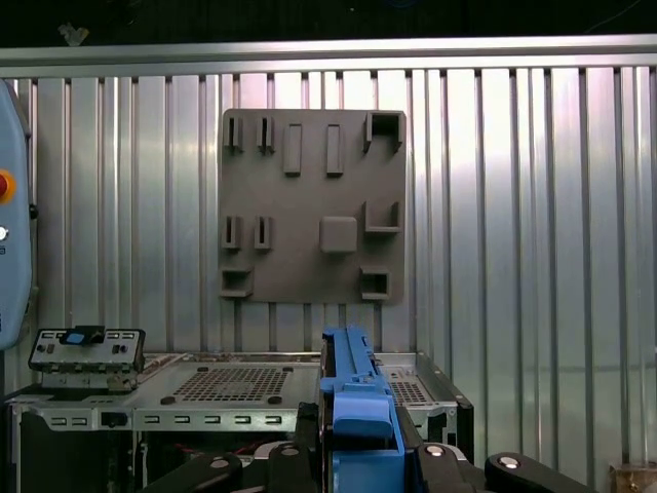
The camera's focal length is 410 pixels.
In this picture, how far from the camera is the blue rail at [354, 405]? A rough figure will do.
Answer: 12 cm
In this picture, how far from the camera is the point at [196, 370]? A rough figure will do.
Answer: 38 cm
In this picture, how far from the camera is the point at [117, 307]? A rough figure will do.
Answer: 46 cm
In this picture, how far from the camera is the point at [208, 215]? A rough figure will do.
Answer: 46 cm
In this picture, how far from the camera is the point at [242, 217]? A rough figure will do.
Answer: 45 cm
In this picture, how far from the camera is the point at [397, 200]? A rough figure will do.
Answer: 45 cm
